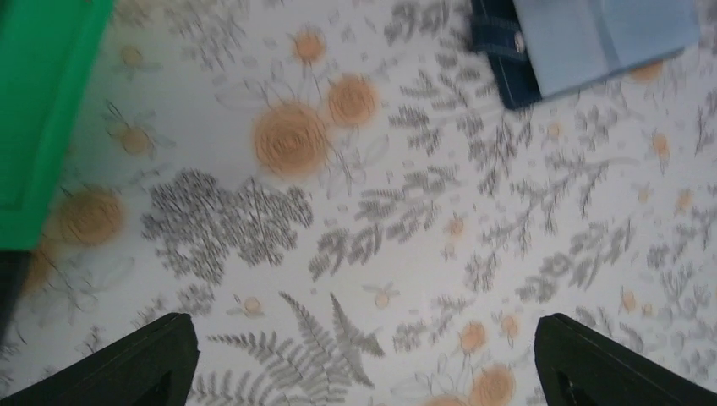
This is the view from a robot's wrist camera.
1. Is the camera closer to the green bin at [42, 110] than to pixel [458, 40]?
yes
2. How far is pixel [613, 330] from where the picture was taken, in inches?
about 10 inches
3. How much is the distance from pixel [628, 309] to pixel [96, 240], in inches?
about 13 inches
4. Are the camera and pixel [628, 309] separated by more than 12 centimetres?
yes
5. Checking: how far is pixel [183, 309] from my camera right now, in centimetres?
about 19 centimetres
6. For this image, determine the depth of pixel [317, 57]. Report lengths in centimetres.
about 20 centimetres
